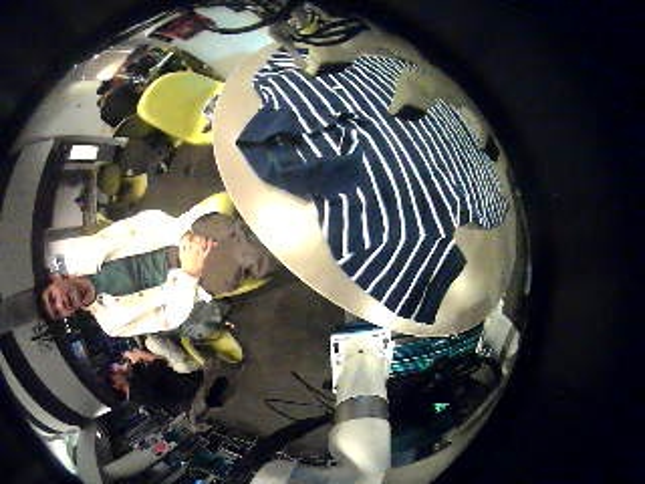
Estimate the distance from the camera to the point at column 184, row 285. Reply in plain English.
Along the camera's viewing axis, the point at column 184, row 285 is 0.549 m out.
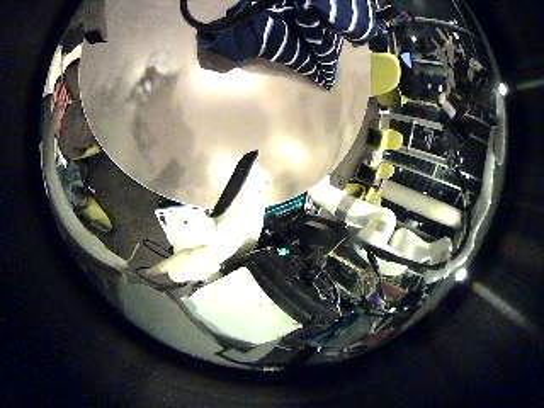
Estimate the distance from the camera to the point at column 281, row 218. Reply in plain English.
Along the camera's viewing axis, the point at column 281, row 218 is 0.411 m out.
